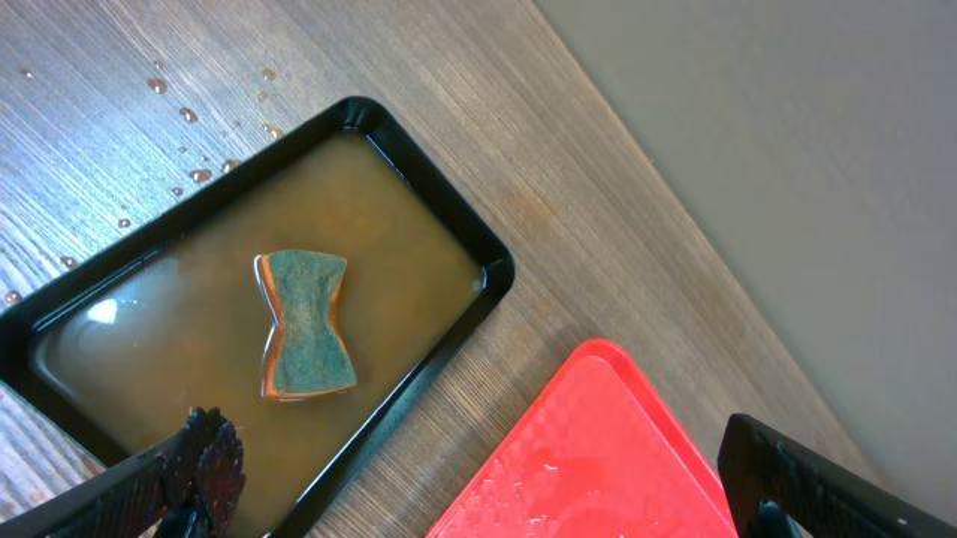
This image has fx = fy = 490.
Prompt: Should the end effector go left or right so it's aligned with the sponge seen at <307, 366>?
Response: left

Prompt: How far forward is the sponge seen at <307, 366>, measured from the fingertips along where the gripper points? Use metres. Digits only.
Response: 0.170

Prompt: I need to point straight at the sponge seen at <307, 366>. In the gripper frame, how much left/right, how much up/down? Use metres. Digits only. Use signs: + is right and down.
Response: -0.105, 0.112

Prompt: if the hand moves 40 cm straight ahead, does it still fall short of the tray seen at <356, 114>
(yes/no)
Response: No.

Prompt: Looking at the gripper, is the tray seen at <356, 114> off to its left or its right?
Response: left

